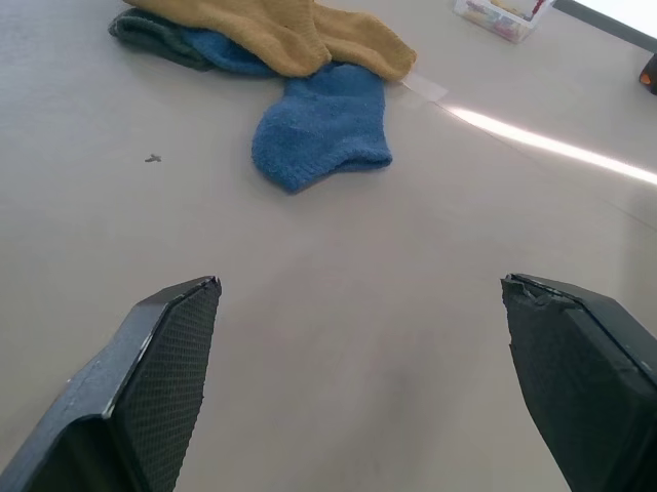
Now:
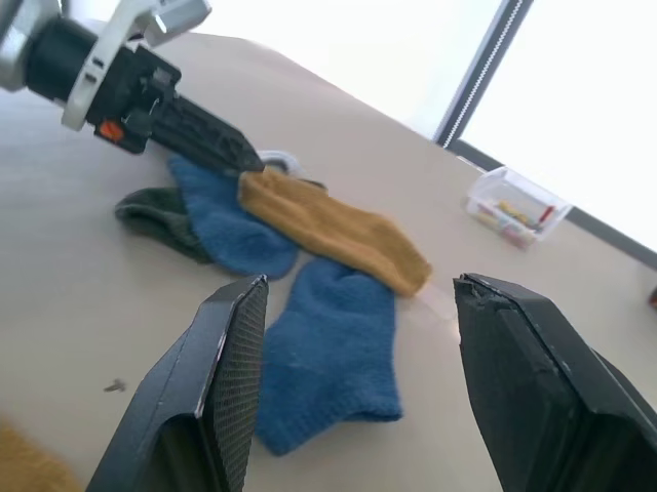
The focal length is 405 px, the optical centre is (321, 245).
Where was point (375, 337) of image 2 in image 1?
[365, 111]
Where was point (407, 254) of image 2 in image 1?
[391, 45]
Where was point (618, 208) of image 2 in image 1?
out of view
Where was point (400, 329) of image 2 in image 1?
[390, 110]
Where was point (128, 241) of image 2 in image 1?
[129, 57]
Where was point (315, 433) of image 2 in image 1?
[319, 173]
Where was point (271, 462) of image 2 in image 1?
[287, 198]
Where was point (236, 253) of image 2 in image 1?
[230, 54]
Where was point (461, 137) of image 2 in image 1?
out of view
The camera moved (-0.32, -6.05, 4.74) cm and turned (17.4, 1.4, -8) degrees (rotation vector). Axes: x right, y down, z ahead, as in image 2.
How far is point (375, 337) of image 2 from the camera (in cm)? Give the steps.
Same point in image 1: (365, 111)
Lens distortion: small
Without the rotation = (365, 111) rotated by (-17.4, -1.4, 8) degrees = (362, 245)
Disparity in y = 245 − 337 = -92 px
Pixels from centre = 245 − 245 = 0 px
Depth = (focal length × move down − pixels from centre × move ahead) ÷ disparity = (405 × (-6.05) − 0 × 4.74) ÷ (-92) = (-2450.25 − 0) ÷ (-92) = -2450.25 ÷ (-92) = 26.6 cm
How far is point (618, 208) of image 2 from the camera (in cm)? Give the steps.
Same point in image 1: out of view, so can't triangulate
Estimated depth ≈ 68.4 cm
